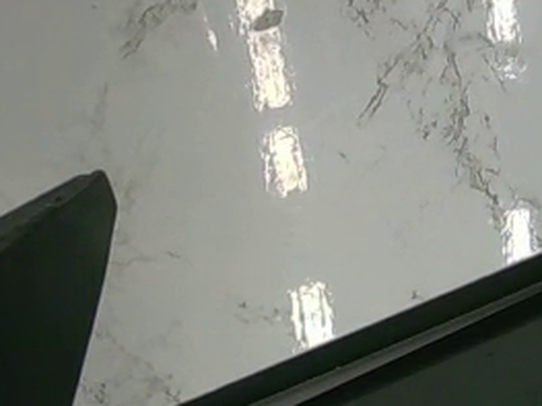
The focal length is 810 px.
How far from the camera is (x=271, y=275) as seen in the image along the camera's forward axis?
315 mm

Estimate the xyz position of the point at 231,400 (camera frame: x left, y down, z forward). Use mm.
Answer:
(15, 77, 336)

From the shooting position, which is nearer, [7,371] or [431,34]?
[7,371]

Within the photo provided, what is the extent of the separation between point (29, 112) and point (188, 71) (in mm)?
51

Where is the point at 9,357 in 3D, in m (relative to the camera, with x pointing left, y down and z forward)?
(0.033, 0.020, 0.111)

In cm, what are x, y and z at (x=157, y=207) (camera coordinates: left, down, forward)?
(3.9, 0.1, 28.6)

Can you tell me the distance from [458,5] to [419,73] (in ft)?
0.097

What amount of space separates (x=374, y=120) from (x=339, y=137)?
0.015m

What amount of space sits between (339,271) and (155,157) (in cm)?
9.2

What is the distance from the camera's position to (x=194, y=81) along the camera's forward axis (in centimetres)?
27.1

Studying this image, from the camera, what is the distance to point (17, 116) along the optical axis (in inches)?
10.08

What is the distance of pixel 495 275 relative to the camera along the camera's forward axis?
359 millimetres

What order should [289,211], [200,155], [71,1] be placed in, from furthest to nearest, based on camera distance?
[289,211] → [200,155] → [71,1]

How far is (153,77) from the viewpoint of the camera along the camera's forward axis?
0.265 metres

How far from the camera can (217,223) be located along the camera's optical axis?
29.7 centimetres

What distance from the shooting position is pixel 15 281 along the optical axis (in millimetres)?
112

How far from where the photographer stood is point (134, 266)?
0.293m

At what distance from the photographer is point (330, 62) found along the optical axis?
0.285 meters

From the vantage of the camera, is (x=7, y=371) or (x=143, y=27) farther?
(x=143, y=27)

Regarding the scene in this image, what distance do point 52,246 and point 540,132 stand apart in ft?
0.845

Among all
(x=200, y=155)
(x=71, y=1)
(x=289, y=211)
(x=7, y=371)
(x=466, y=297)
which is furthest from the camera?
(x=466, y=297)

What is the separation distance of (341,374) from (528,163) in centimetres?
11.9

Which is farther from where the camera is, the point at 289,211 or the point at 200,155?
the point at 289,211
